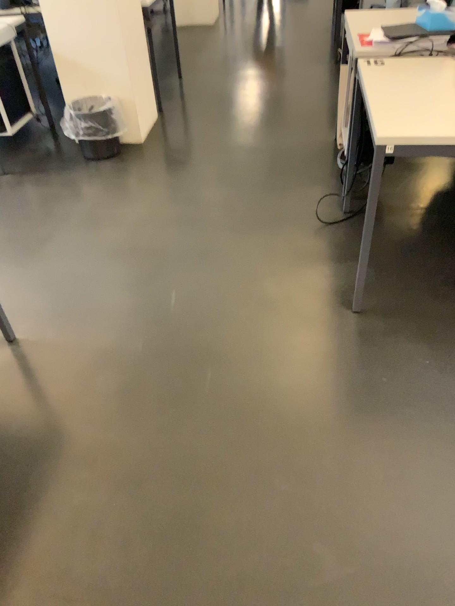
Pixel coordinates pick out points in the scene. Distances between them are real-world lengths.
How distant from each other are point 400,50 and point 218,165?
123cm

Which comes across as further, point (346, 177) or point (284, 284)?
point (346, 177)

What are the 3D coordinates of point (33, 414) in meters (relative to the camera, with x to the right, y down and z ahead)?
(-0.66, 0.40, 1.74)

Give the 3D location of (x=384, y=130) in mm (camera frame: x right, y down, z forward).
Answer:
(498, -527, 1608)

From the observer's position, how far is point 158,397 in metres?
1.77

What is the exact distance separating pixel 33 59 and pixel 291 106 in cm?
184

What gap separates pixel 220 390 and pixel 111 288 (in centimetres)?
77

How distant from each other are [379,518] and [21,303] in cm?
165

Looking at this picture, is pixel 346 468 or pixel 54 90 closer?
pixel 346 468

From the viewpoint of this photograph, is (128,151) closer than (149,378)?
No

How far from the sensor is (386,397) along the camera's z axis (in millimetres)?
1702

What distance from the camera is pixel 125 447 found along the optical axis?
1.62m

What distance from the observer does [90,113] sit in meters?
3.18

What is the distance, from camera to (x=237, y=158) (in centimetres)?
317

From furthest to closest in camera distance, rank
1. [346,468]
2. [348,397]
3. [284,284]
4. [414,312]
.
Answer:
[284,284], [414,312], [348,397], [346,468]

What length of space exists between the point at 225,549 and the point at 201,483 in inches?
8.2

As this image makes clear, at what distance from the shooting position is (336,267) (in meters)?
2.26

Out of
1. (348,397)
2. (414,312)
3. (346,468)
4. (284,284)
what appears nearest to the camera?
(346,468)

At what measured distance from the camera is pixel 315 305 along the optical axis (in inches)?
82.0

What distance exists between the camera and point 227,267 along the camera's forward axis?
2320 mm

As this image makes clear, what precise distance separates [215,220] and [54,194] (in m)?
1.02

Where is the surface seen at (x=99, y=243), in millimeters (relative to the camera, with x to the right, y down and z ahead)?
(-633, -263, 2533)

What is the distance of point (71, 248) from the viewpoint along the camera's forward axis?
2.51 metres
